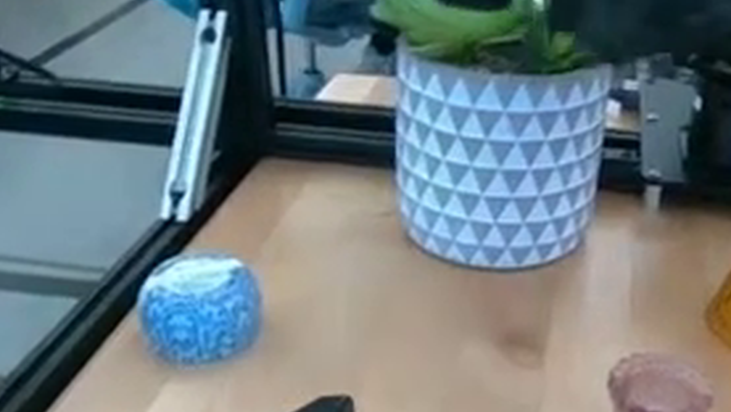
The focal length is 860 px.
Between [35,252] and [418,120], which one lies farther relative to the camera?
[35,252]

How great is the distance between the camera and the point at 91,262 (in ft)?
6.913

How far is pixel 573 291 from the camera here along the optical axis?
0.501m

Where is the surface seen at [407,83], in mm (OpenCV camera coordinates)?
(26, -70, 505)

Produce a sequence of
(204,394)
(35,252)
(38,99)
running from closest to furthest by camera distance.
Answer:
(204,394), (38,99), (35,252)

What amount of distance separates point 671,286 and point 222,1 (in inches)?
14.15

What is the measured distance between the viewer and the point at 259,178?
2.121ft

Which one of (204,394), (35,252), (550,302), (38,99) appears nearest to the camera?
(204,394)

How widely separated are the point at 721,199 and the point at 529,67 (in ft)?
0.657

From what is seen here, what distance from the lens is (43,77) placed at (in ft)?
2.461

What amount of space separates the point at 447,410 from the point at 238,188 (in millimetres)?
277

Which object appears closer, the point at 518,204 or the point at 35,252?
the point at 518,204

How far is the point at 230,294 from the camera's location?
0.459m

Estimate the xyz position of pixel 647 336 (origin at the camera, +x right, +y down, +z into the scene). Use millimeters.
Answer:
(158, 73, 458)

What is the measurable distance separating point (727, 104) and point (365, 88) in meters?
0.321

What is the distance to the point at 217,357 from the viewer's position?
462mm

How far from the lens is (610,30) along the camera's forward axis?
31.9 cm

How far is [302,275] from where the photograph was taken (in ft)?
1.738

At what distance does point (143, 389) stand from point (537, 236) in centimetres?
23.5

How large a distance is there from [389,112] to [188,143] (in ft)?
0.533

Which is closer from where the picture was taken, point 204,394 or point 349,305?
point 204,394

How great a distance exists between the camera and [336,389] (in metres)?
0.436

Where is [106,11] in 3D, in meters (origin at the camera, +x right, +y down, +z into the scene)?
(-0.966, -0.735, 3.635)
